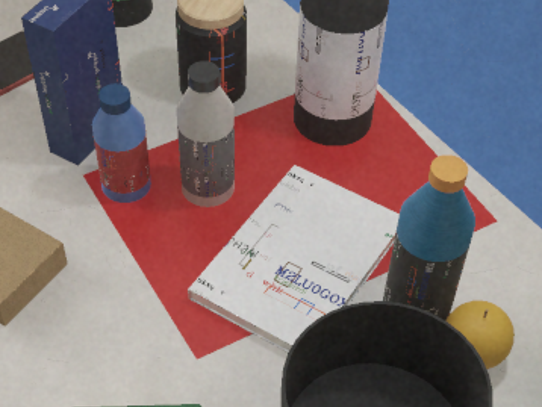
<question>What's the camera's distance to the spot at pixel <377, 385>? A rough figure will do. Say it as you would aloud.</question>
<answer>Ninety-one centimetres.</answer>
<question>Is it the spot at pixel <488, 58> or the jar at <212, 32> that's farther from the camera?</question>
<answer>The spot at pixel <488, 58>.</answer>
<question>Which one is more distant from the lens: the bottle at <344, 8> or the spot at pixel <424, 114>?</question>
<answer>The spot at pixel <424, 114>.</answer>
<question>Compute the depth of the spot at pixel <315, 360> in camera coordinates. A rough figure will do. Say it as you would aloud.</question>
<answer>Eighty-nine centimetres.</answer>
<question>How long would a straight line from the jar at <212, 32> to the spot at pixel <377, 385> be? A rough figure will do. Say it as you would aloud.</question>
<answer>Forty-one centimetres.</answer>
